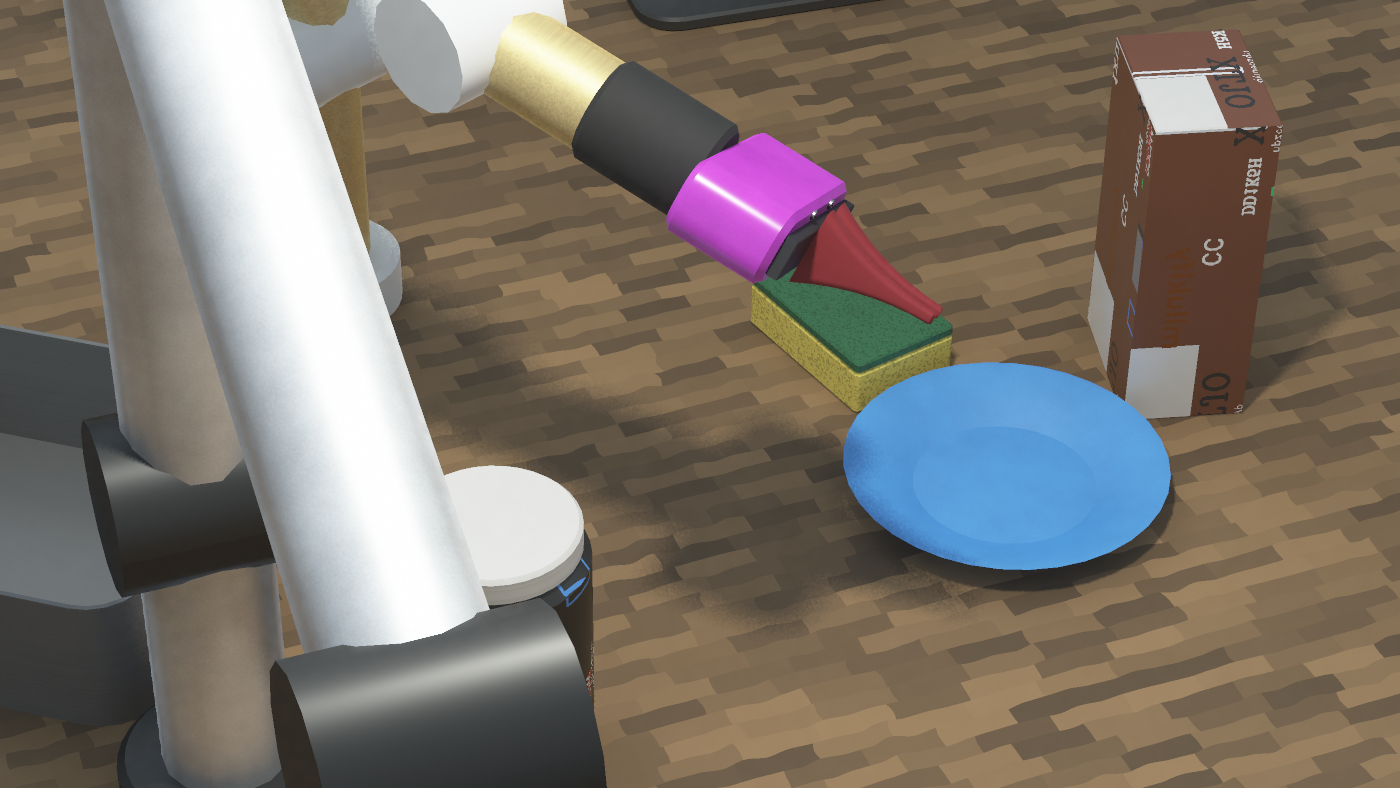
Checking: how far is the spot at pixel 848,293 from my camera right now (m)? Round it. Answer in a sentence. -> The spot at pixel 848,293 has a depth from the camera of 1.8 metres.
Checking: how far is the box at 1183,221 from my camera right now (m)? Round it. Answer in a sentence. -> The box at 1183,221 has a depth from the camera of 1.7 metres.
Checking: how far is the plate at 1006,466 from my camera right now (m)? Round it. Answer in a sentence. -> The plate at 1006,466 has a depth from the camera of 1.7 metres.
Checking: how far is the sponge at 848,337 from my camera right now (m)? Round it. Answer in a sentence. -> The sponge at 848,337 has a depth from the camera of 1.7 metres.
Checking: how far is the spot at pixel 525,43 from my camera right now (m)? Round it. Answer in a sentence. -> The spot at pixel 525,43 has a depth from the camera of 1.5 metres.
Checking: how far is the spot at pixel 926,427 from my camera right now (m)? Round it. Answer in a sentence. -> The spot at pixel 926,427 has a depth from the camera of 1.7 metres.
